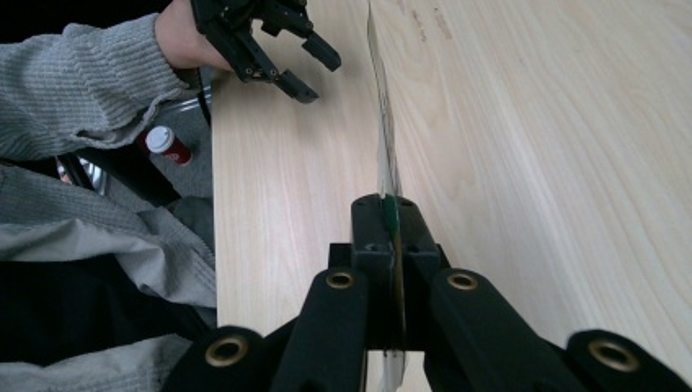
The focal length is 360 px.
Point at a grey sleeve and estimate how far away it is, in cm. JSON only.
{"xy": [90, 79], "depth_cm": 34.6}
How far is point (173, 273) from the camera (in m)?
0.41
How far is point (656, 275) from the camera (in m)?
0.26
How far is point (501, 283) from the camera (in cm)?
28.5
